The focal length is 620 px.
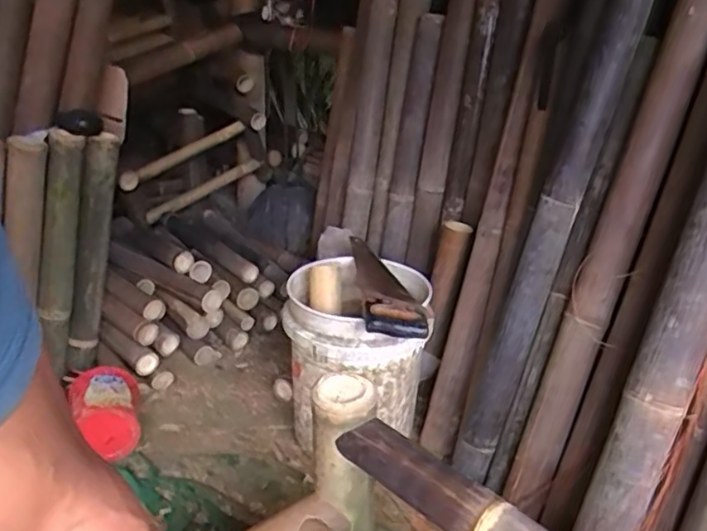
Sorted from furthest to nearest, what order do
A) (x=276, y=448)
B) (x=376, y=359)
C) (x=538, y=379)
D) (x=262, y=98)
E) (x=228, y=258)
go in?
1. (x=262, y=98)
2. (x=228, y=258)
3. (x=276, y=448)
4. (x=376, y=359)
5. (x=538, y=379)

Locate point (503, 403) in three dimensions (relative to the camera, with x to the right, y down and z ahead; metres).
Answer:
(0.263, 0.241, 1.086)

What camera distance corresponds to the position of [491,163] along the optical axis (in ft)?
4.384

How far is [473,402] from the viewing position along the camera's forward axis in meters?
1.153

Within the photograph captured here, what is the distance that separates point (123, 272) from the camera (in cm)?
168.9

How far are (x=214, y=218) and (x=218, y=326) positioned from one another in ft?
1.457

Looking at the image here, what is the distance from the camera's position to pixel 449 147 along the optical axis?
1.470 m

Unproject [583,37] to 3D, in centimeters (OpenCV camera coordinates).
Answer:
(37.9, -37.5, 102.2)

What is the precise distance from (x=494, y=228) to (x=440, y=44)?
0.509m

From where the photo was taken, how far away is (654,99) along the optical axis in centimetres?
93.7

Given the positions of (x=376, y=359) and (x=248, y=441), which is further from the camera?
(x=248, y=441)

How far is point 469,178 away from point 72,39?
91.1 cm

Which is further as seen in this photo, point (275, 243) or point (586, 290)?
point (275, 243)

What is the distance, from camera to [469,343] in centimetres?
128.1

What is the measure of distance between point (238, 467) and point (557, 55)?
1.023 m

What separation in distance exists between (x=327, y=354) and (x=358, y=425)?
0.465 meters

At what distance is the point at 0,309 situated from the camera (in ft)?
0.841

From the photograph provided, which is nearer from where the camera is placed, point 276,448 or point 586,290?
point 586,290

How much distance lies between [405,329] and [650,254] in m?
0.405

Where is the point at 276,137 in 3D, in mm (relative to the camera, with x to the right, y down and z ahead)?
(-310, -516, 2505)

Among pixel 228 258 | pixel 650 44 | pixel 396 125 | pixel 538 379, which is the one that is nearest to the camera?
pixel 650 44

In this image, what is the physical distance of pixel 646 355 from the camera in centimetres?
82.1

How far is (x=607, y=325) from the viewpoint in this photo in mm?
946
